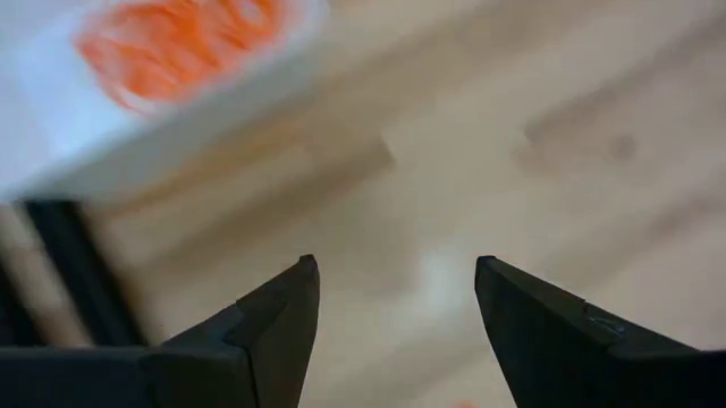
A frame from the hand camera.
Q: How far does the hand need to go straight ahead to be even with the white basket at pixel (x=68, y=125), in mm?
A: 153 millimetres.
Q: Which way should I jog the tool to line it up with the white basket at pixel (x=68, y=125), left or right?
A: Left.
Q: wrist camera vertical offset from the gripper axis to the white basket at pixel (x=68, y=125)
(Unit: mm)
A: Up 24 millimetres.
